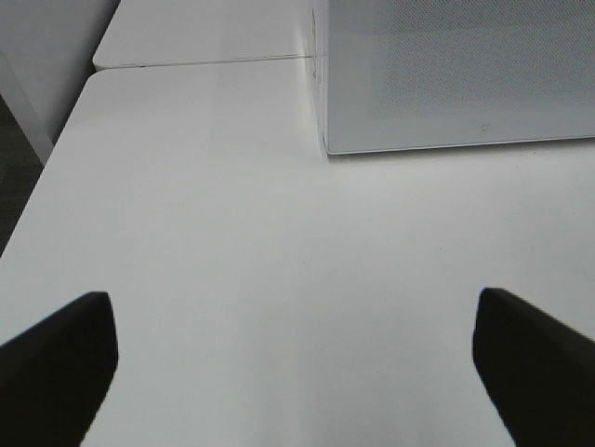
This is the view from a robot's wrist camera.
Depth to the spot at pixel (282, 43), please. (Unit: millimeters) 689 millimeters
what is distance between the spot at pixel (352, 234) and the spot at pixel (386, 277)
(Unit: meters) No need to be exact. 0.06 meters
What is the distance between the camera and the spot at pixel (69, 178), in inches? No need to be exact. 21 inches
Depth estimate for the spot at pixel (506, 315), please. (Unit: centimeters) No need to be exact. 11 centimeters
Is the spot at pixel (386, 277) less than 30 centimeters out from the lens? no
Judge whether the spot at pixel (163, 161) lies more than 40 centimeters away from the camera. yes
